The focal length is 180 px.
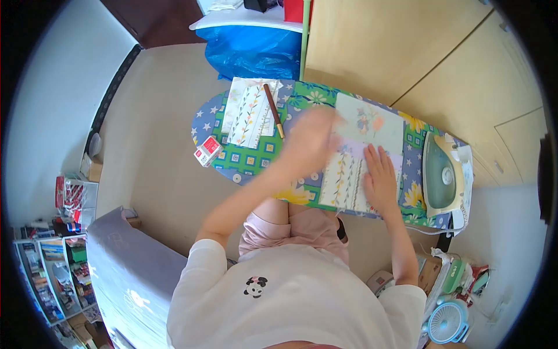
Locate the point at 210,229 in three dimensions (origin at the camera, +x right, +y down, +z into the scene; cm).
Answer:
(-13.5, 10.1, 32.7)

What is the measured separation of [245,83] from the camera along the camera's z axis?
1.270 feet

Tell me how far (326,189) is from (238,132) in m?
0.233

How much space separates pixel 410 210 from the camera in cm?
36.9

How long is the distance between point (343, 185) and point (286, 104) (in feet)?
0.738

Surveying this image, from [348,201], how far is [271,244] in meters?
0.259

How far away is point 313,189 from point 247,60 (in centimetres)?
62.1

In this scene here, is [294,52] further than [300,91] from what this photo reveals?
Yes

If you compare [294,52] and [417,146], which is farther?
[294,52]

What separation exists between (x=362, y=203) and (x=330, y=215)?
0.361 meters

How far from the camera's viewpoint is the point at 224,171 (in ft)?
1.248

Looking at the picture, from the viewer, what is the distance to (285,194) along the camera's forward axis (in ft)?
1.260

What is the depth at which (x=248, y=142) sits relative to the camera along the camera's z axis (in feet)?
1.269

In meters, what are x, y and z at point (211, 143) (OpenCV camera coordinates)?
(-0.144, -0.076, 0.360)

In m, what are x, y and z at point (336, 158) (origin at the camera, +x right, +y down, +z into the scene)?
(0.130, -0.045, 0.385)

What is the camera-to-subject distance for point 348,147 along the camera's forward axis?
1.268ft

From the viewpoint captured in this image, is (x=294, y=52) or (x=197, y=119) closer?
(x=197, y=119)

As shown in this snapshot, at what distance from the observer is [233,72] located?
74.6cm

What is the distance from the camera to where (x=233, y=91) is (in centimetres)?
38.5

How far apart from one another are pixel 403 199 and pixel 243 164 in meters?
0.406

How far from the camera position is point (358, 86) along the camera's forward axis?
0.437m
